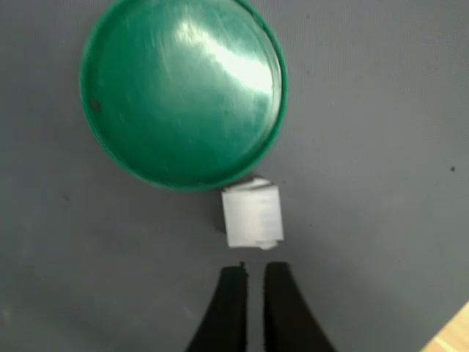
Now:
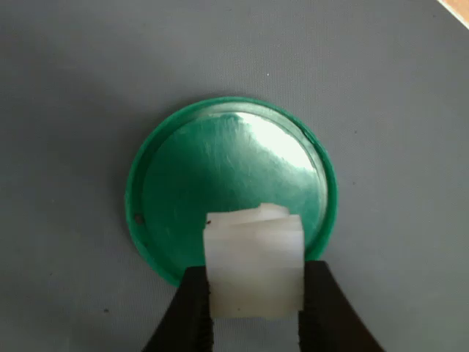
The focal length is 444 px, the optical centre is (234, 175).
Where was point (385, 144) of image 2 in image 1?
[339, 30]
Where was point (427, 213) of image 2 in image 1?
[387, 105]
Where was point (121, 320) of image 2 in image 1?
[80, 211]
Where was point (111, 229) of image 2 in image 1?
[70, 115]
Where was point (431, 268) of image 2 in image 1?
[394, 168]
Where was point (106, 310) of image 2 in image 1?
[66, 200]
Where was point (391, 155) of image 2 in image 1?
[346, 42]
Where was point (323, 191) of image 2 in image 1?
[274, 79]
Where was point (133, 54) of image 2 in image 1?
out of view
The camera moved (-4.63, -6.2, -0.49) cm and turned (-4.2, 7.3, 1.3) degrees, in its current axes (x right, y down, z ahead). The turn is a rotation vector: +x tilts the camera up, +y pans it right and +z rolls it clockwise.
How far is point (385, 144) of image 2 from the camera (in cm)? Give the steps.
Match in image 1: (339, 30)
Lens distortion: small
With the camera's turn undone = (339, 30) rotated by (4.2, -7.3, -1.3) degrees = (279, -5)
Disparity in y = -5 - 144 = -149 px
Pixels from centre = -5 - 175 = -180 px
Depth = (focal length · move down - pixels from centre · move ahead) / disparity = (444 · (-6.2) - (-180) · (-0.49)) / (-149) = (-2752.8 - 88.2) / (-149) = -2841 / (-149) = 19.1 cm
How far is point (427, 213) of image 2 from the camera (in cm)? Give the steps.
Match in image 1: (387, 105)
Lens distortion: small
With the camera's turn undone = (387, 105) rotated by (4.2, -7.3, -1.3) degrees = (326, 71)
Disparity in y = 71 - 213 = -142 px
Pixels from centre = 71 - 175 = -104 px
Depth = (focal length · move down - pixels from centre · move ahead) / disparity = (444 · (-6.2) - (-104) · (-0.49)) / (-142) = (-2752.8 - 50.96) / (-142) = -2803.76 / (-142) = 19.7 cm
